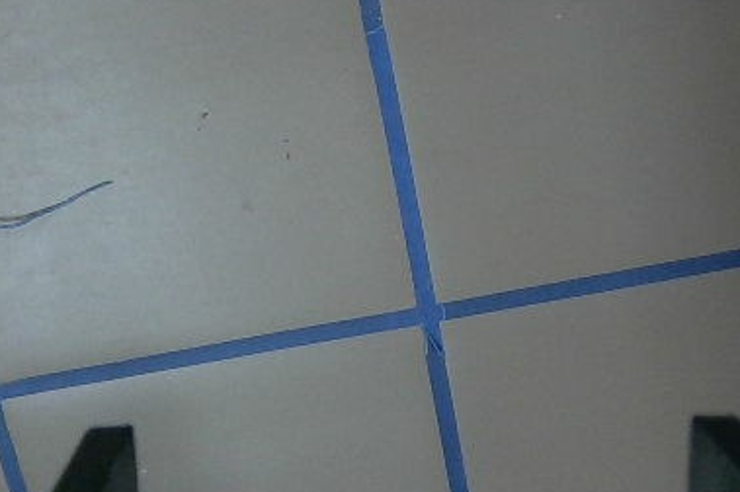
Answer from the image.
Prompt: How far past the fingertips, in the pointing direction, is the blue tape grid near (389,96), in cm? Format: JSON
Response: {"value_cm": 30.8}

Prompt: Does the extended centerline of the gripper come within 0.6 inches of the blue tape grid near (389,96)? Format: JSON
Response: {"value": false}

